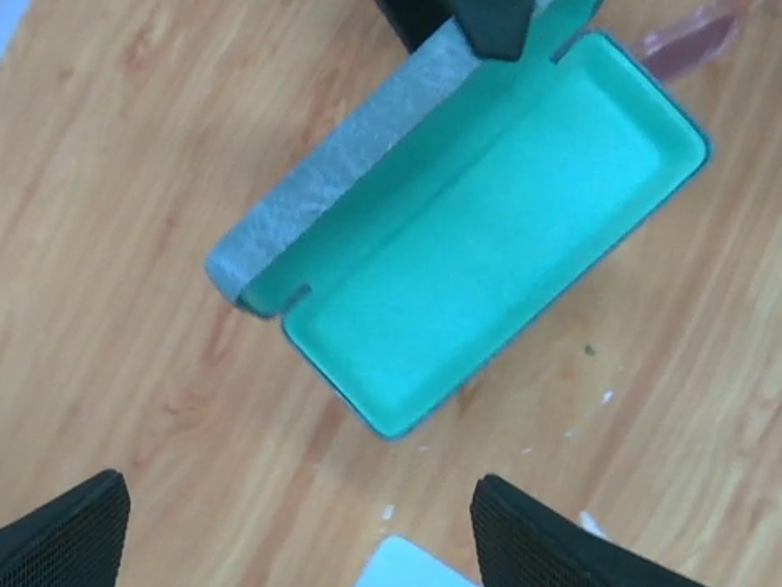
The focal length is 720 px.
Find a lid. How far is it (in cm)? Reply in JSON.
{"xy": [558, 146], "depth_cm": 26.1}
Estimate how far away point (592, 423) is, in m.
0.36
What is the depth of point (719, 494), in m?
0.33
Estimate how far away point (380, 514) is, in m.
0.39
